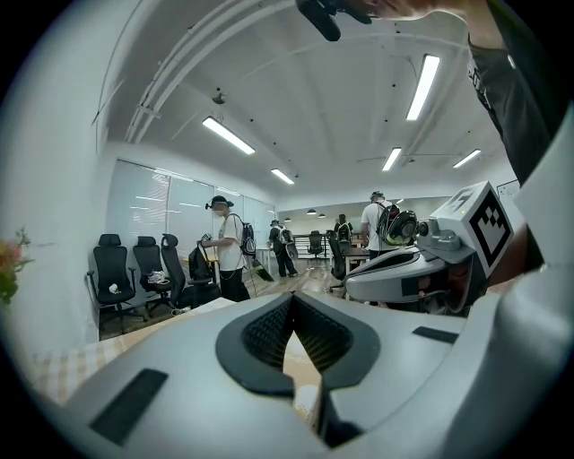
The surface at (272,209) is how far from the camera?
Its depth is about 505.4 centimeters.

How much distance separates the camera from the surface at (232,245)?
It's roughly 150.0 centimeters from the lens.

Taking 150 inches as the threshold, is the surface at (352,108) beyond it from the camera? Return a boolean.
false

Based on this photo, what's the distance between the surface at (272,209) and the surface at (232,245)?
approx 365.2 centimeters

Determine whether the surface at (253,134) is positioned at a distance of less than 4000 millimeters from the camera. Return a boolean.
true

